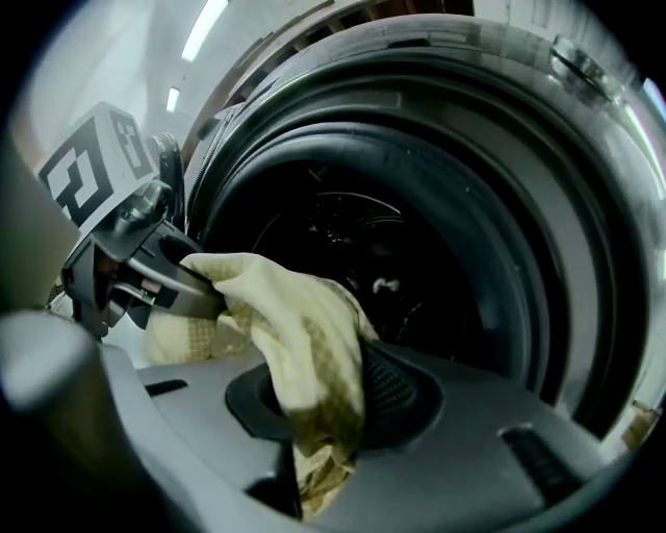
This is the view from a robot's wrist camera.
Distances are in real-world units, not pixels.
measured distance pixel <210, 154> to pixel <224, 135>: 9.0 cm
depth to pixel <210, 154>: 43.9 cm
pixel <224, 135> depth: 42.3 cm
